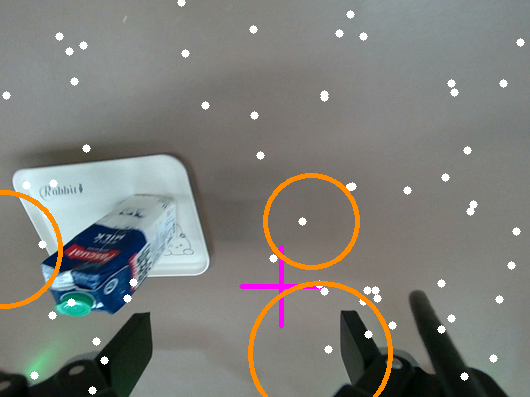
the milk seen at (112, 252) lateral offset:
left: 16.2 cm
